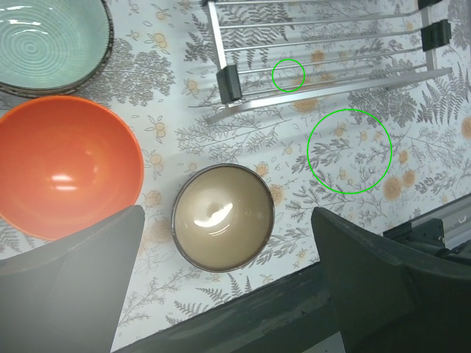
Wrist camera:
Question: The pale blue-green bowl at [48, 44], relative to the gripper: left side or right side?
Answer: left

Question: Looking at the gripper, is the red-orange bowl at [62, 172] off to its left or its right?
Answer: left

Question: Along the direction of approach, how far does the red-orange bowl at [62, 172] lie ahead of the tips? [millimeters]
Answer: 91 mm

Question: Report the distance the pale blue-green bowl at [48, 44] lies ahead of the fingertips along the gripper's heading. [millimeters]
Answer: 170 mm

